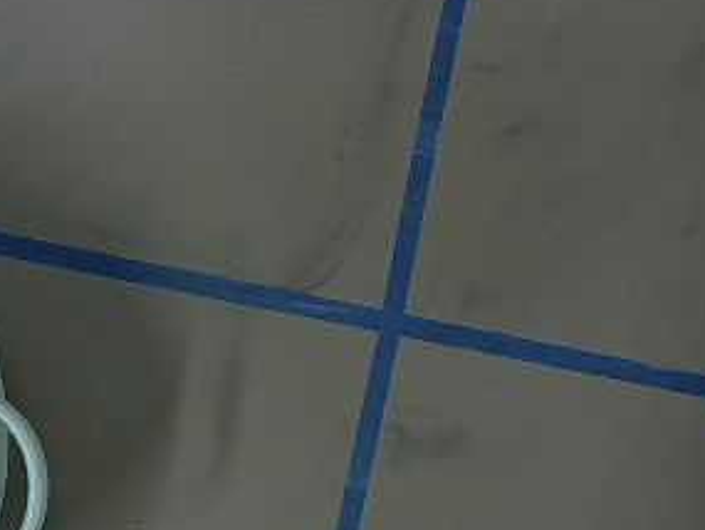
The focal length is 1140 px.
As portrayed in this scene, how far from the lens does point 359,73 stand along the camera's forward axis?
516 millimetres

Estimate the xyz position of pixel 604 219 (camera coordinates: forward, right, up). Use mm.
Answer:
(522, 114, 20)

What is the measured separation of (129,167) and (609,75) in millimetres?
218

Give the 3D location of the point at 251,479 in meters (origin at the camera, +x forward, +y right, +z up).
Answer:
(0.505, -0.045, -0.096)

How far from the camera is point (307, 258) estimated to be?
1.677 feet

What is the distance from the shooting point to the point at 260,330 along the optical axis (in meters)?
0.51

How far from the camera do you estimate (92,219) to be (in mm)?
505

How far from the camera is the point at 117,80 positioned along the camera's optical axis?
1.667 ft

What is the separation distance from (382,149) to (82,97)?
13.4cm

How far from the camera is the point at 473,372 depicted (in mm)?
515

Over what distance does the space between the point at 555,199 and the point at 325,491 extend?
16.7 centimetres

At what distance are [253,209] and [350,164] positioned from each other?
47 millimetres

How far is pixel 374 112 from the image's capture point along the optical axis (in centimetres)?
51.6

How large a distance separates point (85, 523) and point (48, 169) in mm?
157

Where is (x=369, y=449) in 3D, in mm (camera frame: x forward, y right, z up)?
(510, 8, -83)

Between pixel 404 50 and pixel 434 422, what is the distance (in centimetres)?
16.6

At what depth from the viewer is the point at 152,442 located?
1.647 ft

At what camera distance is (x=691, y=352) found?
0.52m
